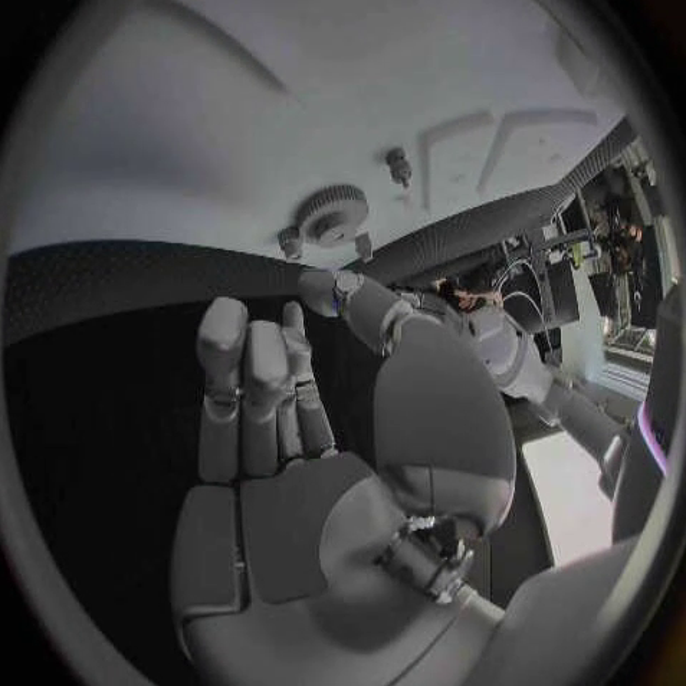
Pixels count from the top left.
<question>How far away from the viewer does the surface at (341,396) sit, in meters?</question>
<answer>1.129 m or so.</answer>
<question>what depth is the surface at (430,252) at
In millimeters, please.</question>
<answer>Maybe 401 mm.</answer>
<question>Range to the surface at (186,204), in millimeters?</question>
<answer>I'd estimate 77 mm.</answer>
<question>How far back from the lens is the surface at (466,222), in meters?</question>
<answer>I'd say 0.264 m.</answer>
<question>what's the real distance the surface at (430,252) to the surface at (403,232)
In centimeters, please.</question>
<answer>They're about 20.2 cm apart.</answer>
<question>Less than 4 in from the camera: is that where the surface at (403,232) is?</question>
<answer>nope</answer>
